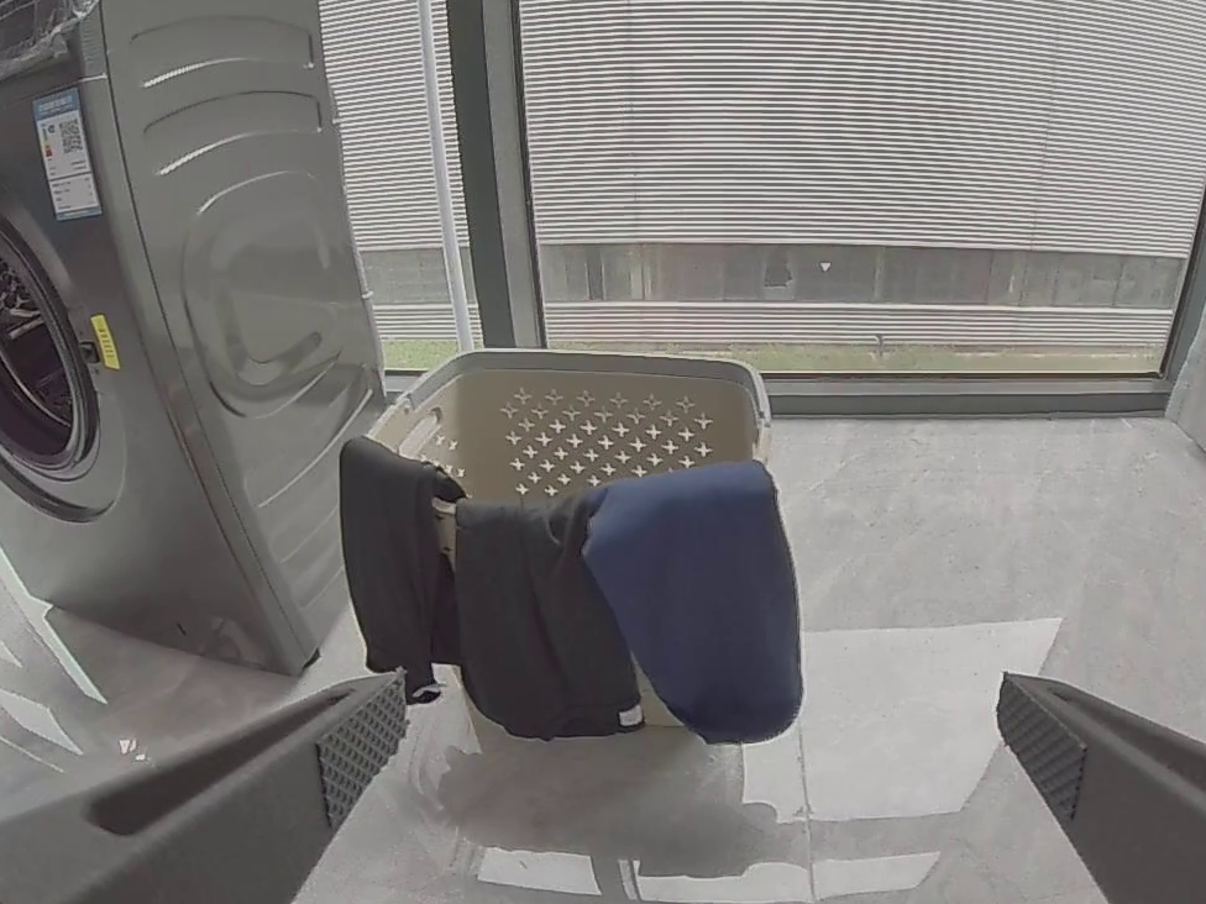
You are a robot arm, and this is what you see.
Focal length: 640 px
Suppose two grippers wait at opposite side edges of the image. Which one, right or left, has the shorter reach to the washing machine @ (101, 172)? left
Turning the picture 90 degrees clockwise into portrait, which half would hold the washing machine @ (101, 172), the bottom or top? top
